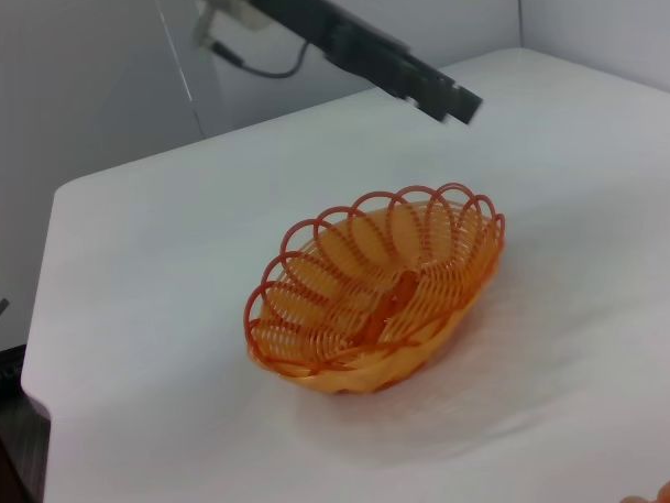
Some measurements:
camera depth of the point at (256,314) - 44.9 cm.
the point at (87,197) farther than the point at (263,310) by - 30.1 cm.
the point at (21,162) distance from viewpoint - 124.4 cm.
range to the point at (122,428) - 39.2 cm.
